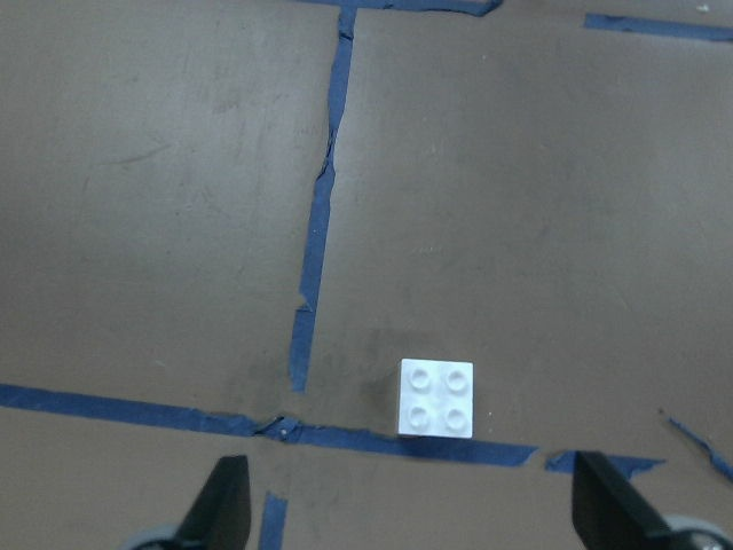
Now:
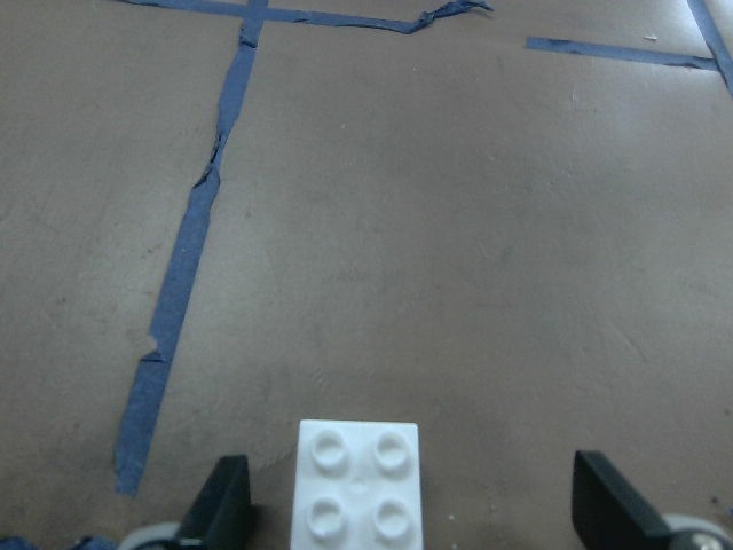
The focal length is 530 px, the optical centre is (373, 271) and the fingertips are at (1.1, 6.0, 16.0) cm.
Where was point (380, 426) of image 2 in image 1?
[450, 365]
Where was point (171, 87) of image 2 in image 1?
[290, 85]
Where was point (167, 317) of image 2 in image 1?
[310, 281]
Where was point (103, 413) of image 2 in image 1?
[279, 344]
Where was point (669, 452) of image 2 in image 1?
[637, 379]
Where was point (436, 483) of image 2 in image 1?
[481, 394]
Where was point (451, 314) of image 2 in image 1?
[500, 281]
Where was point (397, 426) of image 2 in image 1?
[460, 365]
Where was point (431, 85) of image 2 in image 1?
[497, 73]
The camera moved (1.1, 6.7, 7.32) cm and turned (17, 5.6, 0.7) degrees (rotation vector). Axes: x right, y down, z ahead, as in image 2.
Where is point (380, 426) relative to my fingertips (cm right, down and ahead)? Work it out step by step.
In image 1: (450, 365)
Lens distortion: small
Corrected for the turn = (450, 365) rotated by (-17, -5.6, -0.7) degrees = (405, 539)
Disparity in y = 539 − 426 = 113 px
Pixels from centre = 539 − 271 = 268 px
Depth = (focal length × move down − pixels from centre × move ahead) / disparity = (530 × 6.7 − 268 × 7.32) / 113 = (3551 − 1961.76) / 113 = 1589.24 / 113 = 14.1 cm
Right of the camera = (x − centre x) × depth / focal length = (380 − 373) × 14.1 / 530 = 0.2 cm
Down from the camera = (y − centre y) × depth / focal length = (426 − 271) × 14.1 / 530 = 4.1 cm
From the fingertips = (right, down, depth) − fingertips = (0.2, 4.1, 14.1) − (1.1, 6.0, 16.0) = (-0.9, -1.9, -1.9) cm
Between the fingers? no
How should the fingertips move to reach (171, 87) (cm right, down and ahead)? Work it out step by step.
In image 1: (290, 85)
Lens distortion: small
Corrected for the turn = (290, 85) rotated by (-17, -5.6, -0.7) degrees = (241, 249)
Disparity in y = 249 − 87 = 162 px
Pixels from centre = 249 − 271 = -22 px
Depth = (focal length × move down − pixels from centre × move ahead) / disparity = (530 × 6.7 − (-22) × 7.32) / 162 = (3551 − (-161.04)) / 162 = 3712.04 / 162 = 22.9 cm
Right of the camera = (x − centre x) × depth / focal length = (171 − 373) × 22.9 / 530 = -8.7 cm
Down from the camera = (y − centre y) × depth / focal length = (87 − 271) × 22.9 / 530 = -8.0 cm
From the fingertips = (right, down, depth) − fingertips = (-8.7, -8.0, 22.9) − (1.1, 6.0, 16.0) = (-9.8, -14.0, 6.9) cm
Between the fingers? no
